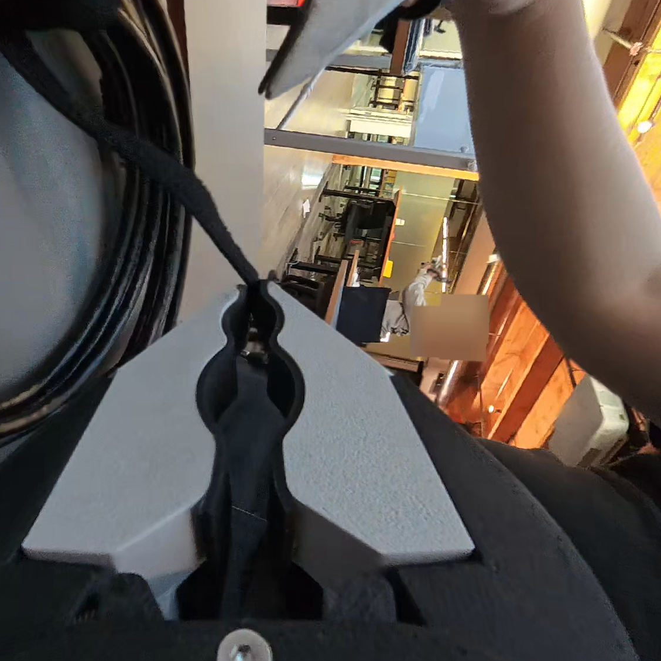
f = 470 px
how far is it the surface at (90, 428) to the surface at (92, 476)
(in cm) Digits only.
1.1

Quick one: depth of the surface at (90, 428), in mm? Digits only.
78

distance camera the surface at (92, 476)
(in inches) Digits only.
2.8

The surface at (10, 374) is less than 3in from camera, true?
Nope.

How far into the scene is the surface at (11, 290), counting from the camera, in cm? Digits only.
14.8

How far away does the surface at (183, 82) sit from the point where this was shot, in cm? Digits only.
19.6

